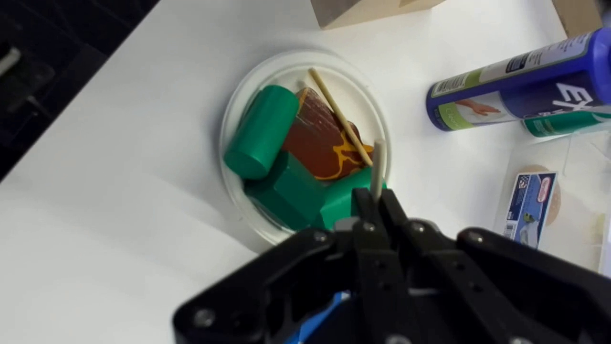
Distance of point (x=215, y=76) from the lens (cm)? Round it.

approx. 25 cm

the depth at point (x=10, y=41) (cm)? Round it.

approx. 11 cm

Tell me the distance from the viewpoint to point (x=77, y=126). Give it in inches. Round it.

approx. 8 in

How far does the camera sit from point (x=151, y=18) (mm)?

approx. 228 mm

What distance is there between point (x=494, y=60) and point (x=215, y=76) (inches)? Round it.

approx. 13 in

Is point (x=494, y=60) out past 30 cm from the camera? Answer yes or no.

yes

